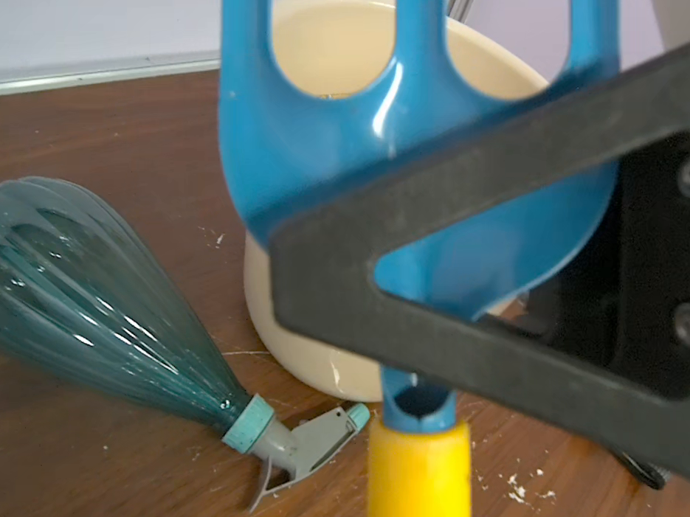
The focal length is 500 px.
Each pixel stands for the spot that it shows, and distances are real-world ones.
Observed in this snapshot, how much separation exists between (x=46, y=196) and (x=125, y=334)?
0.08 metres

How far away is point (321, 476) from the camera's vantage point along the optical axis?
314 mm

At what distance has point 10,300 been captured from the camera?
27.0cm

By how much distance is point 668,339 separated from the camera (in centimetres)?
7.1

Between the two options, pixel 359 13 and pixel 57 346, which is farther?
pixel 359 13

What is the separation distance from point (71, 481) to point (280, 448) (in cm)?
10.7

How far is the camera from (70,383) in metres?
0.31

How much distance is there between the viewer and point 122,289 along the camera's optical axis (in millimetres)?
282

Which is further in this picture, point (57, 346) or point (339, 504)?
point (339, 504)

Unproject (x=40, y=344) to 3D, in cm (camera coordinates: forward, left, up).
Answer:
(27.8, 15.2, -4.1)

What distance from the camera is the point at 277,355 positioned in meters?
0.34

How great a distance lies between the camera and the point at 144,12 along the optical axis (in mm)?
498

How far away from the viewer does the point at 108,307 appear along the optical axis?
27.9 centimetres

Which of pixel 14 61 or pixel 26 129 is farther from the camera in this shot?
pixel 14 61

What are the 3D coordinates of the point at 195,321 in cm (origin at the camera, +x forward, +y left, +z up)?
(30.1, 8.3, -3.4)

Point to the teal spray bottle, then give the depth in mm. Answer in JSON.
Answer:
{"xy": [85, 300], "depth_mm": 276}

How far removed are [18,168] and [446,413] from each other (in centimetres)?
40.7

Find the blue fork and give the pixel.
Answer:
(415,139)

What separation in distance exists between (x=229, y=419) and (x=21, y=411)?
111 mm
